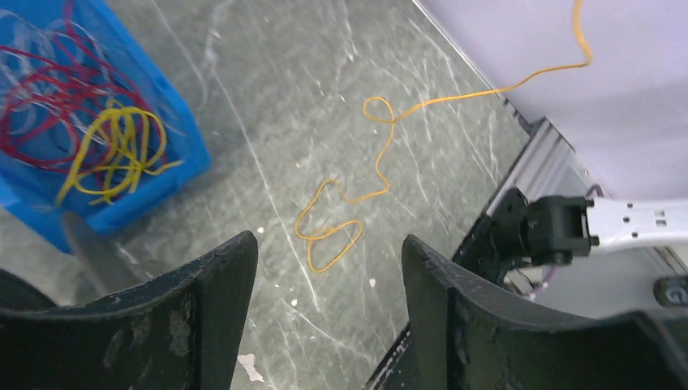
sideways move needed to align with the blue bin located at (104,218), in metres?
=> left: 0.212 m
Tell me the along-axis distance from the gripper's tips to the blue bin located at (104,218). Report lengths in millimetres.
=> around 101 mm
